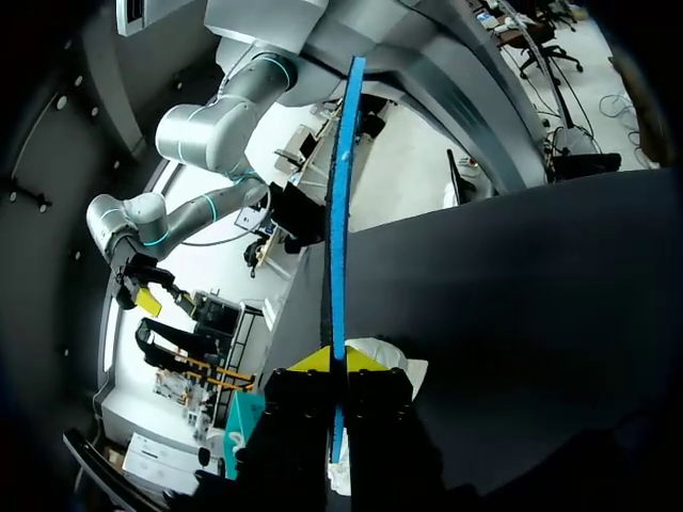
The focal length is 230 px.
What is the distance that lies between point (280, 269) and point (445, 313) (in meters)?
2.565

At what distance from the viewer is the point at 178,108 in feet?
0.856

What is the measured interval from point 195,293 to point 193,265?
1.628 ft

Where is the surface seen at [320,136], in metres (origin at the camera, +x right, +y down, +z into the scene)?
(-0.294, -1.948, 3.110)

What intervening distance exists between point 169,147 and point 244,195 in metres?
0.444

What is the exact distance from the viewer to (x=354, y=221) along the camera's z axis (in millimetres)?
2630

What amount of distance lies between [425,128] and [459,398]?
259.1 centimetres

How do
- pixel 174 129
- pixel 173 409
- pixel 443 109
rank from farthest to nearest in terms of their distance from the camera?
pixel 173 409
pixel 443 109
pixel 174 129

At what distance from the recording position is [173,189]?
2.493 meters

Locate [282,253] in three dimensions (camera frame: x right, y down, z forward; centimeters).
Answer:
(-77.0, -10.9, 296.4)

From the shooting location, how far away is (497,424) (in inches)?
6.21

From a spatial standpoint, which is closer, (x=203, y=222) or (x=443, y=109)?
(x=443, y=109)

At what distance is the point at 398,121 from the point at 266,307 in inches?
126.53

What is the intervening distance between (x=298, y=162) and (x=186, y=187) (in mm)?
1724

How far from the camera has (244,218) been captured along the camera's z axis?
2.907m

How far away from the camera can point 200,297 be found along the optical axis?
7.738 feet

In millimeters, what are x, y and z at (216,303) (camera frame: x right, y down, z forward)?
(-1499, 510, 2415)

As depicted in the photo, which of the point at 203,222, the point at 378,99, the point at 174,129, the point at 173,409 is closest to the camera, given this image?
the point at 174,129

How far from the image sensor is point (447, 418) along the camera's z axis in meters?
0.217

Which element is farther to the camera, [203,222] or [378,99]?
[378,99]

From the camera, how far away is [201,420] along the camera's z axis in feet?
7.181

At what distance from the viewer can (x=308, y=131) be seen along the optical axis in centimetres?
329.7

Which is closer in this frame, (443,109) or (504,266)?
(504,266)
